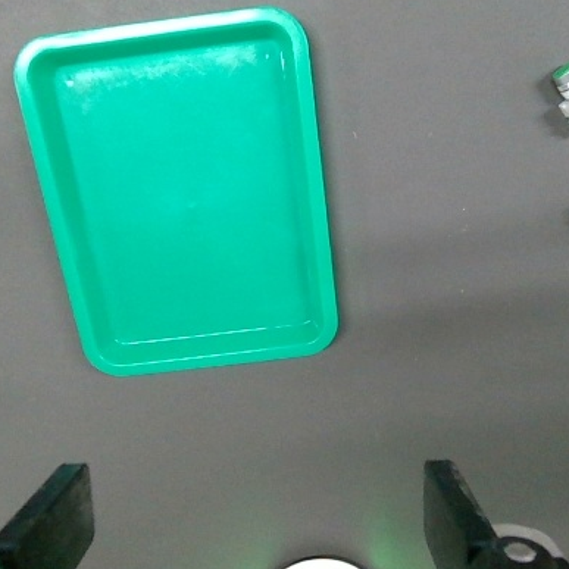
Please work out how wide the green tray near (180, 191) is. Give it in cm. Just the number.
26.5
